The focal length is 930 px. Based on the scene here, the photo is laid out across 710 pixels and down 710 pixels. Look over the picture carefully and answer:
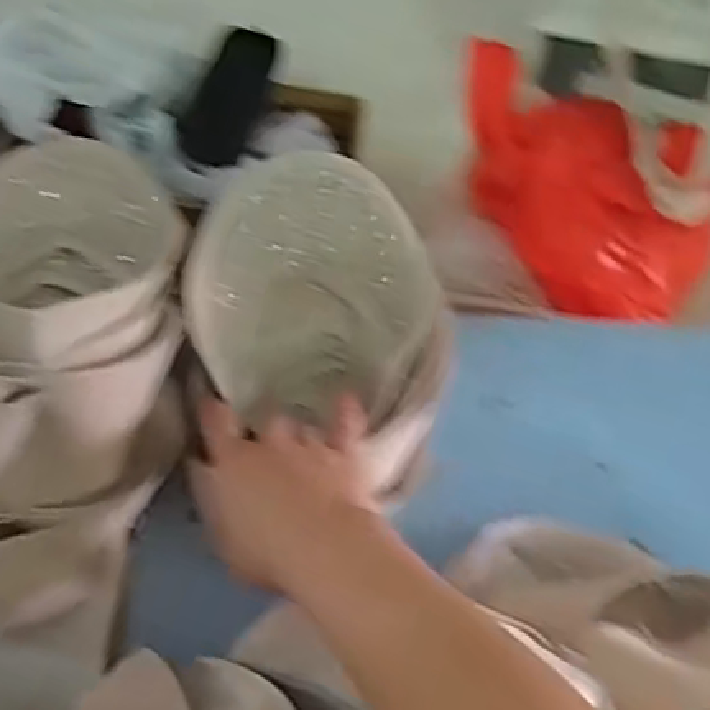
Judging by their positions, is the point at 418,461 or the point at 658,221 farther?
the point at 658,221

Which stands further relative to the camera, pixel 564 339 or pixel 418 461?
pixel 564 339

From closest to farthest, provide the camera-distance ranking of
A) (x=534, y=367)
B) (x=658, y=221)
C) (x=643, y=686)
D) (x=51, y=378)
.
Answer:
(x=643, y=686), (x=51, y=378), (x=534, y=367), (x=658, y=221)

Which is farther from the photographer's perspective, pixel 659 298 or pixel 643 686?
pixel 659 298

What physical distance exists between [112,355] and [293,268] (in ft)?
0.433

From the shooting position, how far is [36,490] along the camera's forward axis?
1.615 ft

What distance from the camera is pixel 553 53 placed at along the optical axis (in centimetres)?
76.3

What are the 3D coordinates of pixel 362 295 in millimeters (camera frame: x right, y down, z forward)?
(4, -39, 593)

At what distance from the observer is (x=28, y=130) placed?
2.080 feet

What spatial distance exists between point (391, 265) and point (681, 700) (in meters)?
0.287

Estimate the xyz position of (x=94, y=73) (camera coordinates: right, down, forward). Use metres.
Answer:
(-0.193, -0.209, 0.664)

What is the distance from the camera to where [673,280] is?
0.732 meters

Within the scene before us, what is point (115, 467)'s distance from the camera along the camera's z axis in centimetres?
51.2

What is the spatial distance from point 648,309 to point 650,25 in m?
0.212

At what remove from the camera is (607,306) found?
2.304 ft

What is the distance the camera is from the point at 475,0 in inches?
35.05

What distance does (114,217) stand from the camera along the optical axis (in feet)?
2.044

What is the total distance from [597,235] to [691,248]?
85 millimetres

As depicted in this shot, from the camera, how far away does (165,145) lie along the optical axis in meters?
0.665

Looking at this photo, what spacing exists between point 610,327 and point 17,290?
39.6cm

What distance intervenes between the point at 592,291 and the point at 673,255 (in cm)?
7.5

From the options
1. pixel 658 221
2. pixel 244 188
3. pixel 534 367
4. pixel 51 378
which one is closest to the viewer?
pixel 51 378

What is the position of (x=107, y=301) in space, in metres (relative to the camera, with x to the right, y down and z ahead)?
(-0.140, -0.030, 0.515)
